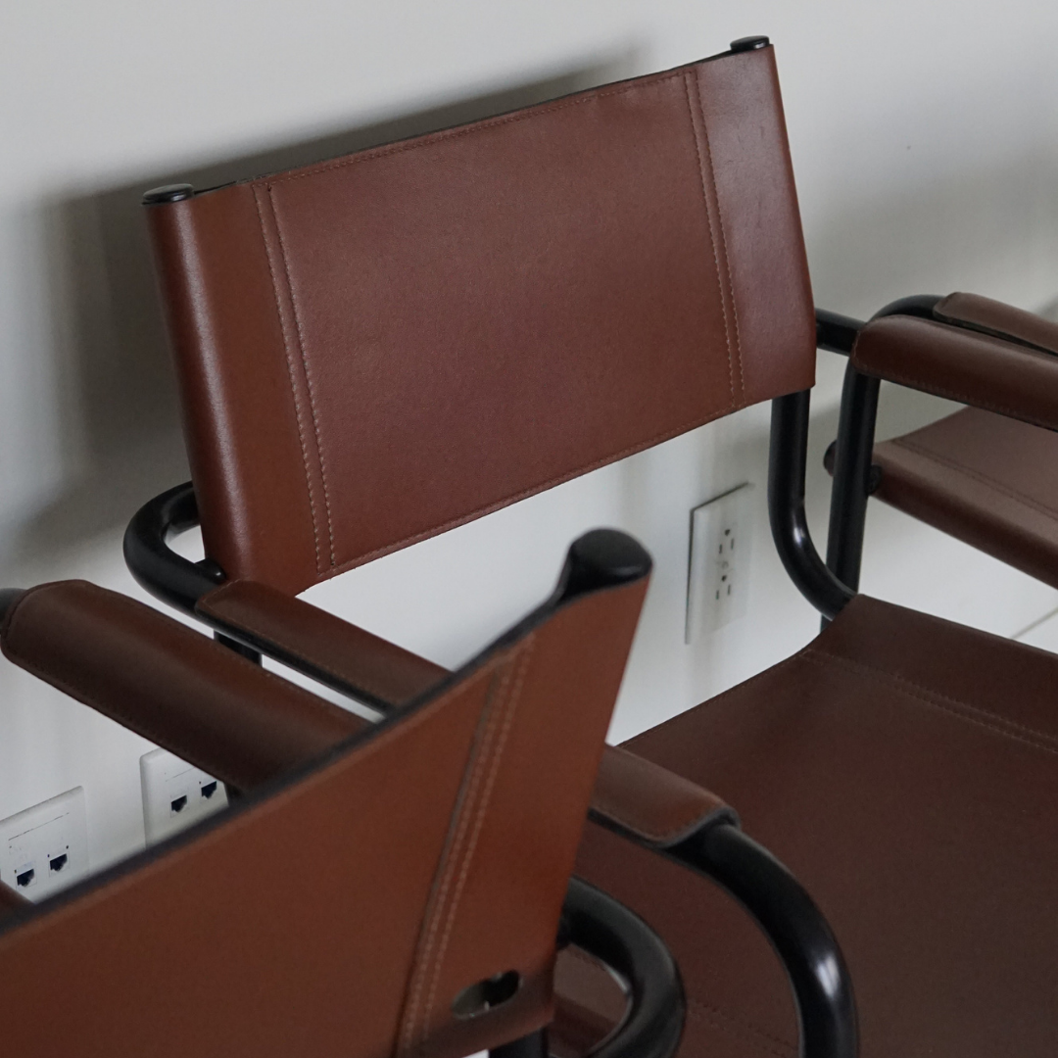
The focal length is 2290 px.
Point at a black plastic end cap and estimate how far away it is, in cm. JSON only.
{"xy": [603, 562], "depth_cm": 79.8}
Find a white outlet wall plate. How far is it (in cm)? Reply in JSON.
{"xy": [718, 562], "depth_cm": 164.4}
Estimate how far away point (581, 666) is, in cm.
81.8
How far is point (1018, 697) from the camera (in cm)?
129.3
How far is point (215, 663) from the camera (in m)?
0.97
